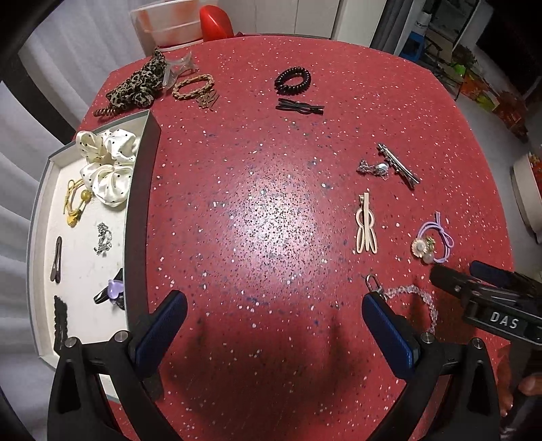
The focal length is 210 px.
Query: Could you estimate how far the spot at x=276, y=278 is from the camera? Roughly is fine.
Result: 0.17 m
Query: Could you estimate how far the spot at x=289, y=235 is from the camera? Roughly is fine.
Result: 0.17 m
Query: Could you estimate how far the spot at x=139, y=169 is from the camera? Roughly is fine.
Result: 0.16 m
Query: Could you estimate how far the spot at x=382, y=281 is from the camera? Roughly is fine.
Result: 0.17 m
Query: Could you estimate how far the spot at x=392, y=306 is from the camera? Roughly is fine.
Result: 0.16 m
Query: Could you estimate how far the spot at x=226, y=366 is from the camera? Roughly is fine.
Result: 0.15 m
